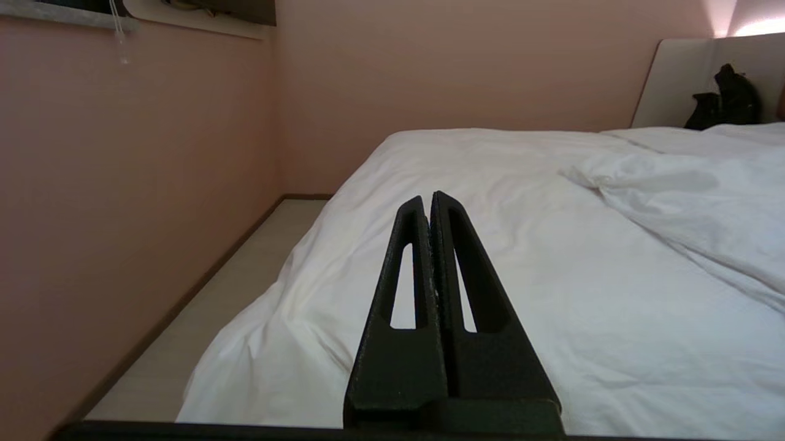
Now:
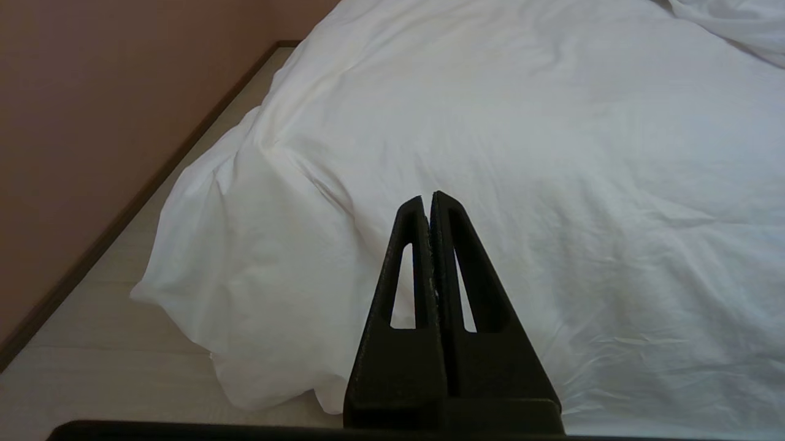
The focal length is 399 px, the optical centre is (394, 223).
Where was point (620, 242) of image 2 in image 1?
[568, 401]
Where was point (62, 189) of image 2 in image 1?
[81, 334]
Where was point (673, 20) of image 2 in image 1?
[604, 209]
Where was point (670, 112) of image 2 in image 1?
[596, 293]
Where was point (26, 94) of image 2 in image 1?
[75, 251]
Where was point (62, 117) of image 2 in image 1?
[98, 269]
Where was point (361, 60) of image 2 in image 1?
[363, 244]
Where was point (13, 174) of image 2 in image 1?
[45, 322]
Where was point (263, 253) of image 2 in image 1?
[279, 408]
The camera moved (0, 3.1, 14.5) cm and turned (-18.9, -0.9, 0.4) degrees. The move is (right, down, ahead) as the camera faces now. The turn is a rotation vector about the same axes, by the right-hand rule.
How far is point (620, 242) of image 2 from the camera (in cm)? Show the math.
Same point in image 1: (568, 401)
Lens distortion: small
With the camera's turn undone = (568, 401) rotated by (18.9, 0.9, -0.4) degrees = (561, 258)
Disparity in x = 561 - 620 = -59 px
Pixels from centre = 561 - 394 = 167 px
Depth = (focal length × move right - pixels from centre × move ahead) / disparity = (399 × 0 - 167 × 14.5) / (-59) = (0 - 2421.5) / (-59) = -2421.5 / (-59) = 41.0 cm
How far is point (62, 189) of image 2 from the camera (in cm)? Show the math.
Same point in image 1: (81, 334)
Lens distortion: small
With the camera's turn undone = (81, 334) rotated by (18.9, 0.9, -0.4) degrees = (102, 201)
Disparity in x = 102 - 62 = 40 px
Pixels from centre = 102 - 394 = -292 px
Depth = (focal length × move right - pixels from centre × move ahead) / disparity = (399 × 0 - (-292) × 14.5) / 40 = (0 - (-4234)) / 40 = 4234 / 40 = 105.8 cm
